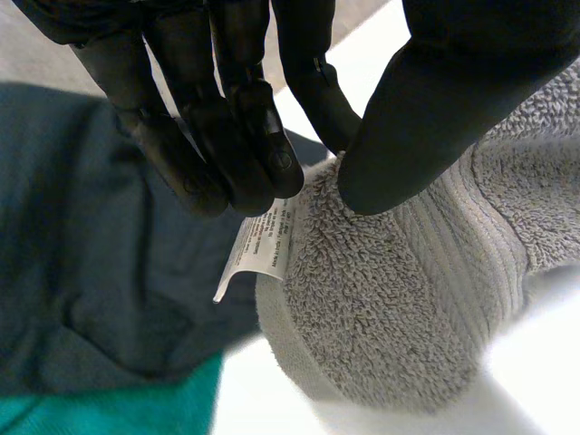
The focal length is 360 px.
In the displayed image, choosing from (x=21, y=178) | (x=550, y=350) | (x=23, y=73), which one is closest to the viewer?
(x=550, y=350)

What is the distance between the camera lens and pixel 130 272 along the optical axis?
27.1 cm

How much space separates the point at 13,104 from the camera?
0.239 meters

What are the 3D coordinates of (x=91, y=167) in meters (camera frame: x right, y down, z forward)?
(-0.149, -0.040, 0.265)

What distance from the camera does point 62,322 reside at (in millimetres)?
266

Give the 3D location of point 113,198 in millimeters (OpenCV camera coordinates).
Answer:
(-138, -17, 275)

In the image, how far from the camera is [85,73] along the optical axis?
0.531 meters

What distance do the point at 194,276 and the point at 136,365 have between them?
7.8 cm

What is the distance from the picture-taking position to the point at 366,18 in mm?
656

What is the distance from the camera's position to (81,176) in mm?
263

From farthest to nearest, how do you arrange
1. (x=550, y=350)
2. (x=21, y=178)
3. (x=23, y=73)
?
(x=23, y=73) > (x=21, y=178) > (x=550, y=350)

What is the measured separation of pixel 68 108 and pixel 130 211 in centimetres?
8.6

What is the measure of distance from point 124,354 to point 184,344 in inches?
1.71

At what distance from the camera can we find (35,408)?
0.901 feet

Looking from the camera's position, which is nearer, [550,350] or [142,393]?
[550,350]

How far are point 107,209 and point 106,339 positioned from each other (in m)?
0.099

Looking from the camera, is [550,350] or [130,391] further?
[130,391]

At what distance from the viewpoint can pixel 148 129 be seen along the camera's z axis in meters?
0.112

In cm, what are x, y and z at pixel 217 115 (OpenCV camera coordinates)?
(-2.4, -3.5, 11.7)

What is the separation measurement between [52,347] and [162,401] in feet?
0.304

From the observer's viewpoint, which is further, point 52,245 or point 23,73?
point 23,73

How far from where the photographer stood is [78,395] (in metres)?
0.285

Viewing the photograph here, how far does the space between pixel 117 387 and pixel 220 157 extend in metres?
0.240
